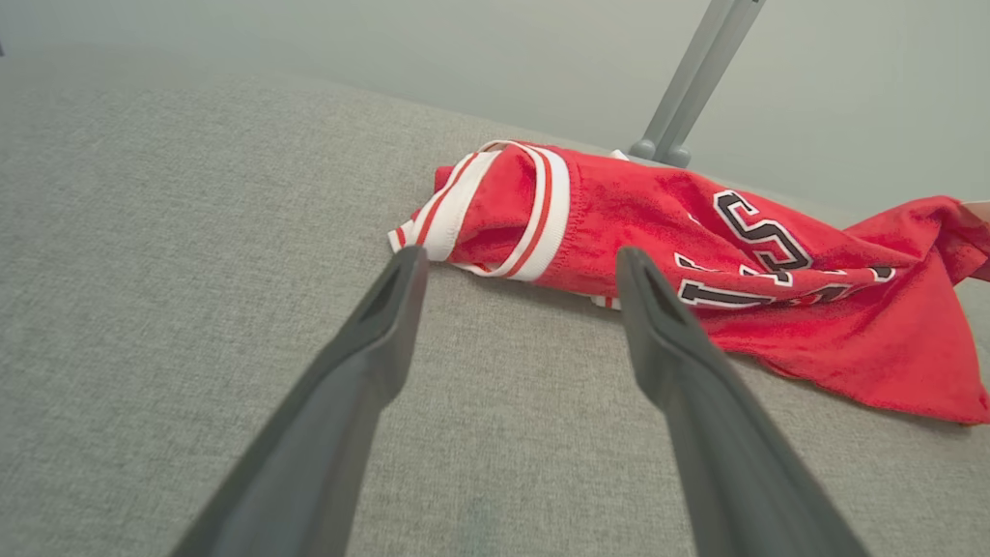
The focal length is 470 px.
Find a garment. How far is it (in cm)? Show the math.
Position in the image: (757, 289)
Opposite edges: (423, 206), (963, 312)
Apparent size = √((963 - 423)² + (312 - 206)²) = 550 px
True size ≈ 28.9 cm
Distance from the camera = focal length × true size / apparent size = 470 × 28.9 / 550 = 24.7 cm
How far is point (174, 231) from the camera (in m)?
0.22
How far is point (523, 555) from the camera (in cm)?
16.0
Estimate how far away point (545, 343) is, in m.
0.22
